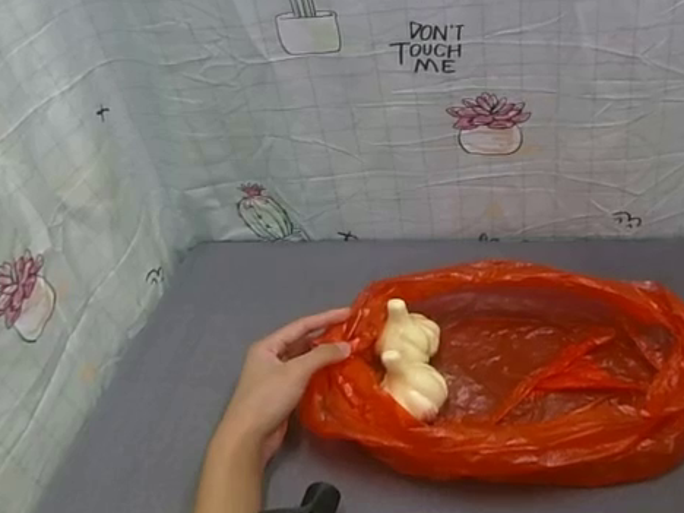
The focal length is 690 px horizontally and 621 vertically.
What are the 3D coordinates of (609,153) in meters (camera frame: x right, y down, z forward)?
(0.272, -0.114, 0.664)

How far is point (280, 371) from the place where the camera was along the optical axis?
1.961ft

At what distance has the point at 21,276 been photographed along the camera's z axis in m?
0.63

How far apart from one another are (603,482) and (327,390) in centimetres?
23.2

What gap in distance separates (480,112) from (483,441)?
34.4cm

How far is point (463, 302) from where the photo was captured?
0.70 meters

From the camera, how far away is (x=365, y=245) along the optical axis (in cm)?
83.6

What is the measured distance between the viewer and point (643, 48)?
0.58 meters

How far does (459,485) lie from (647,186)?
37.5 cm

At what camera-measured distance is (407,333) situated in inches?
25.20

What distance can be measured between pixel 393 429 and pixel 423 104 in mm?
339

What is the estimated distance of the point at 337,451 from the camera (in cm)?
62.7

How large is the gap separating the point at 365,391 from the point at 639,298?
0.26m

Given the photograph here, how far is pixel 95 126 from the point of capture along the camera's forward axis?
715 millimetres

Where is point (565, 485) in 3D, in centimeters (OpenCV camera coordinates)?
(17.8, 19.8, 56.3)

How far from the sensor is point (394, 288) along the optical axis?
666 millimetres

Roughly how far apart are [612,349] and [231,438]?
0.34 m

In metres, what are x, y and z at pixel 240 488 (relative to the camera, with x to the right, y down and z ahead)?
(-0.070, 0.182, 0.545)

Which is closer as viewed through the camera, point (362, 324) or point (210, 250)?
point (362, 324)
